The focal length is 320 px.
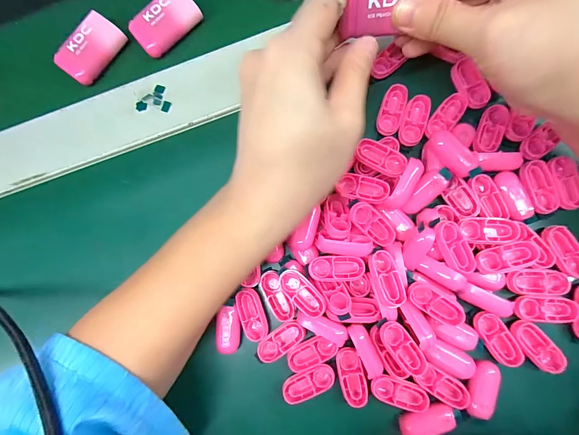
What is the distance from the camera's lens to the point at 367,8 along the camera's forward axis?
0.570ft

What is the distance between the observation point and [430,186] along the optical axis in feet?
0.64

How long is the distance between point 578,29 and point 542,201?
4.11 inches

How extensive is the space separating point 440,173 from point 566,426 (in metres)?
0.17

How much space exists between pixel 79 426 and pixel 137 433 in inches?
1.15

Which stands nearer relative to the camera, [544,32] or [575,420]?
[544,32]

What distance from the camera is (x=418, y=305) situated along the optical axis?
0.19 m

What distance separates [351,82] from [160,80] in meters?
0.16

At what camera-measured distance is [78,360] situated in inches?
5.94

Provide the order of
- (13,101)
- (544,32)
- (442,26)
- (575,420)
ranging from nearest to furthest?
(544,32), (442,26), (575,420), (13,101)

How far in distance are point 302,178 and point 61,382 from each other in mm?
146

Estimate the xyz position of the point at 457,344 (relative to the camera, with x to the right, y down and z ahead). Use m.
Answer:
(0.102, 0.077, 0.190)

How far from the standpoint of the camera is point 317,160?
0.15 meters

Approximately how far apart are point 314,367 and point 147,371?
0.10 m

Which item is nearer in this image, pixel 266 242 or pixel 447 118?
pixel 266 242

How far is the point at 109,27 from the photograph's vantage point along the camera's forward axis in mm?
244

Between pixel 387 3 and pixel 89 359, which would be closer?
pixel 89 359

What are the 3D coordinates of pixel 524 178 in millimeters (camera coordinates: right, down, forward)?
(151, -25, 203)

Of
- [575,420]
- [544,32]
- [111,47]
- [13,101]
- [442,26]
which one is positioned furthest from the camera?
[13,101]

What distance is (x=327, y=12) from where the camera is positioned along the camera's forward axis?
152mm

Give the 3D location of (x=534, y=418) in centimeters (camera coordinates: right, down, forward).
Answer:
(15.2, 12.5, 19.4)

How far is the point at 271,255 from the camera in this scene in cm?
21.0

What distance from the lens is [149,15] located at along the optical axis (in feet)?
0.79
